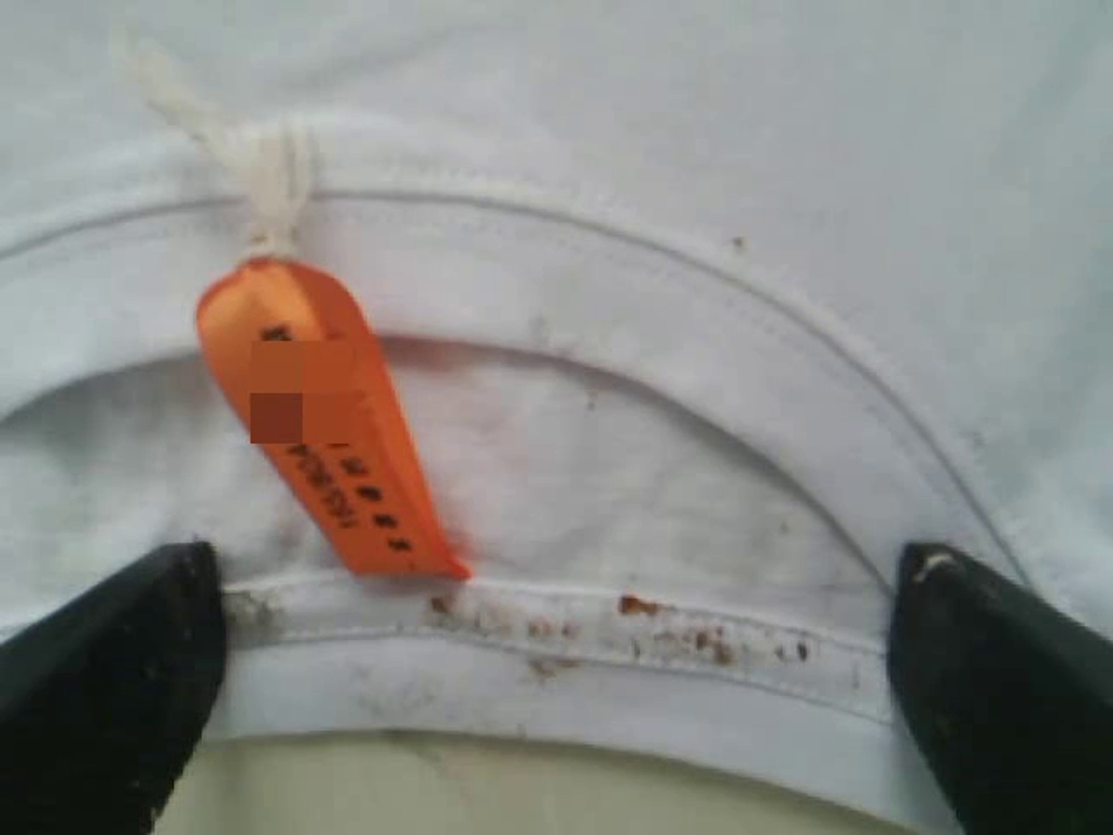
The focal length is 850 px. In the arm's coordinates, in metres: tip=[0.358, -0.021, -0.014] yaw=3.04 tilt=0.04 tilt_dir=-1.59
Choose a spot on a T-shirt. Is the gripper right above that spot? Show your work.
T-shirt: at (733, 282)
Where the gripper would land: (565, 597)
Offset right in the picture ~ 0.022 m
Offset up in the picture ~ 0.044 m
Picture right, in the arm's axes = (cos(yaw), sin(yaw)) = (cos(3.04), sin(3.04)) = (-0.995, 0.101)
Picture up, in the arm's axes = (-sin(yaw), cos(yaw)) = (-0.101, -0.995)
Move = offset right * picture right + offset up * picture up = 0.022 * (-0.995, 0.101) + 0.044 * (-0.101, -0.995) = (-0.026, -0.042) m
Goal = tip + move = (0.358, -0.021) + (-0.026, -0.042) = (0.332, -0.063) m
Distance to move = sqrt((-0.026)**2 + (-0.042)**2) = 0.049 m
Lined up (within 0.02 m)? 0.049 >= 0.02, so no
